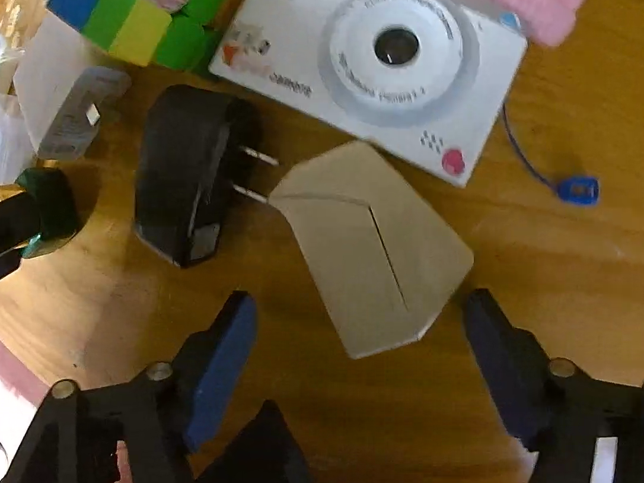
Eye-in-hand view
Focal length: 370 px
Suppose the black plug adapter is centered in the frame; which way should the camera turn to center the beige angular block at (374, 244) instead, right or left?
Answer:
Right.
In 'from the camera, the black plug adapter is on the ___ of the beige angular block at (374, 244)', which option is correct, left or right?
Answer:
Left.
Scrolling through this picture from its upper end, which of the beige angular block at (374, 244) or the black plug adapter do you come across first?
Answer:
The black plug adapter.
